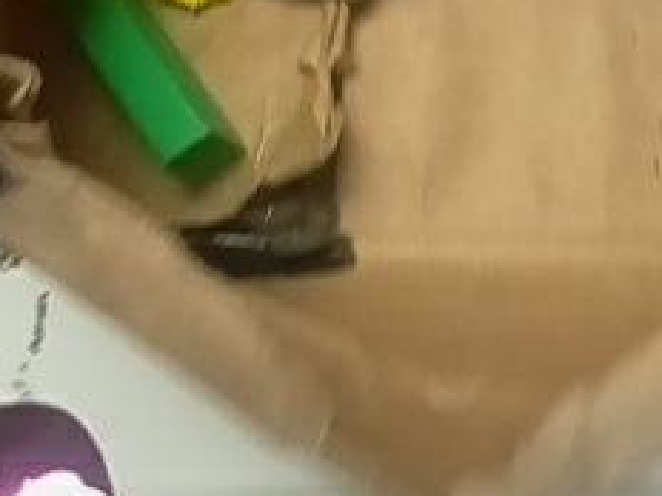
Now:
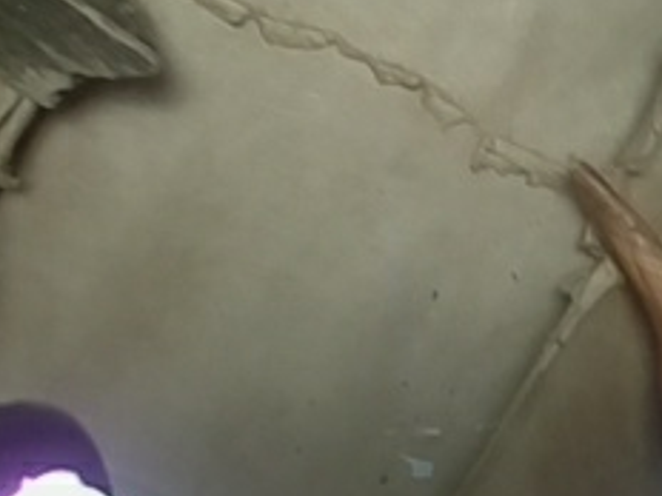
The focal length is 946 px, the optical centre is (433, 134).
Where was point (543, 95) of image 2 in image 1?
out of view
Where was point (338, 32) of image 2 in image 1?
out of view
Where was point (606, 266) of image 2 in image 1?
out of view
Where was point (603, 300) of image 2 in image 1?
out of view
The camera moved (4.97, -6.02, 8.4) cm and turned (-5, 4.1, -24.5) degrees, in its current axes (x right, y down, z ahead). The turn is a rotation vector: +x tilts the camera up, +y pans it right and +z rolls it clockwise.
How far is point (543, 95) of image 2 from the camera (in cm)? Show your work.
Match in image 1: out of view, so can't triangulate
Depth ≈ 18.1 cm
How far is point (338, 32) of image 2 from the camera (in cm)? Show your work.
Match in image 1: out of view, so can't triangulate
Depth ≈ 17.7 cm
